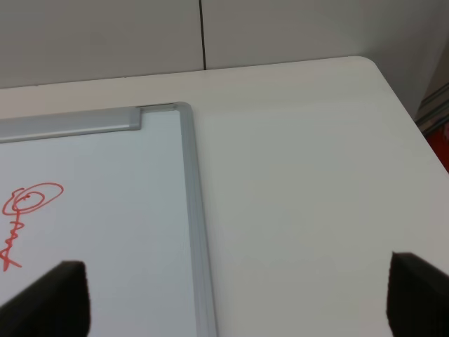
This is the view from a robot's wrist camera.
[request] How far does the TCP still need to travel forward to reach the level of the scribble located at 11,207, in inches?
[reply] The scribble located at 11,207: 13.0in.
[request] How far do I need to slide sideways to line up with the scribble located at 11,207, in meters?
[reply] Approximately 0.228m to the left.
